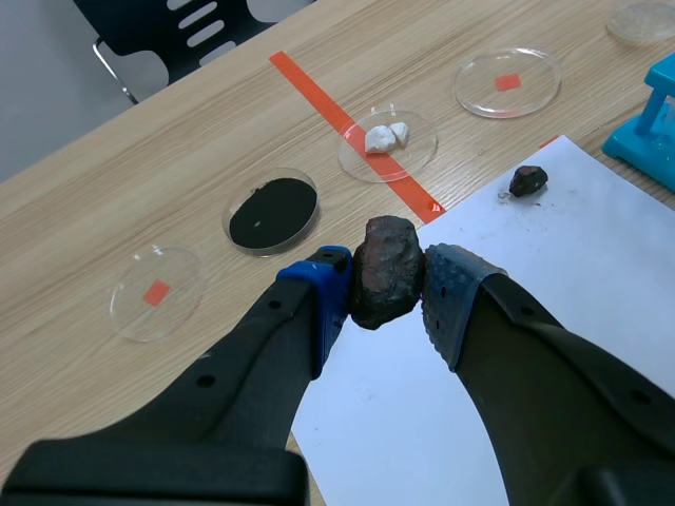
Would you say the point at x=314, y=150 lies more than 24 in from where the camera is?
No.
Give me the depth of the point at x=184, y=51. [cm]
Looks like 102.8 cm.
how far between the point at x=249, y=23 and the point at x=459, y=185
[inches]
My estimate is 39.4 in.
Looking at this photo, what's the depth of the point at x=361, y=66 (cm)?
Estimated at 44.8 cm.
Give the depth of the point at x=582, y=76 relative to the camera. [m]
Depth: 0.365 m.
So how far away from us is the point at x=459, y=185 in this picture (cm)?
Looks like 33.7 cm.
